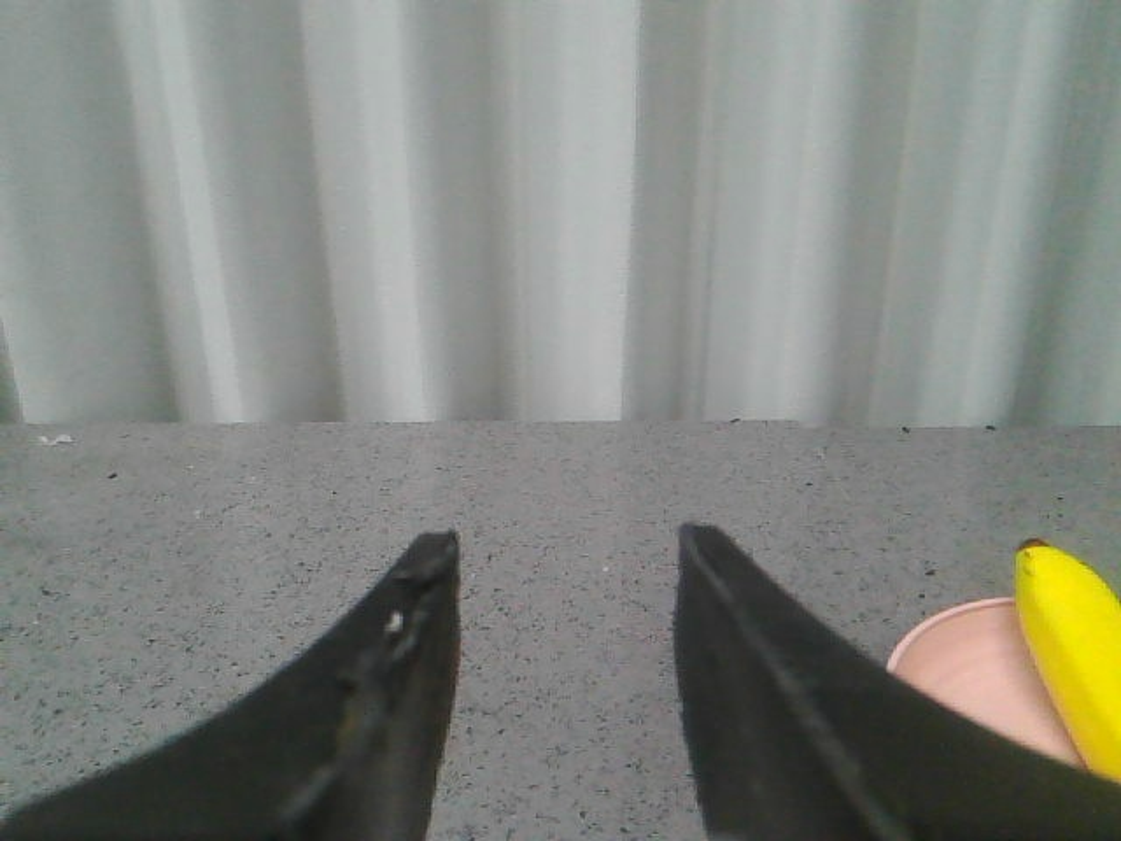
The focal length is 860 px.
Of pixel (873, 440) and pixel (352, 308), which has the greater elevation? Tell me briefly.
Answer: It's pixel (352, 308).
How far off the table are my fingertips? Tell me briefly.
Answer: I'd estimate 19.8 cm.
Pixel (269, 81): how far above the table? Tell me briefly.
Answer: Its height is 24.7 cm.
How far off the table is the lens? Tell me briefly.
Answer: The camera is at 27.2 cm.
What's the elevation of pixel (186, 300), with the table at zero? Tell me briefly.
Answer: It's 10.0 cm up.
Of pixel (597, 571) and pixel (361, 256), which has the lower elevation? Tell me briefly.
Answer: Pixel (597, 571) is lower.
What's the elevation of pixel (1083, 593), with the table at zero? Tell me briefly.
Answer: It's 5.9 cm up.
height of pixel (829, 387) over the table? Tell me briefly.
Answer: Its height is 3.0 cm.
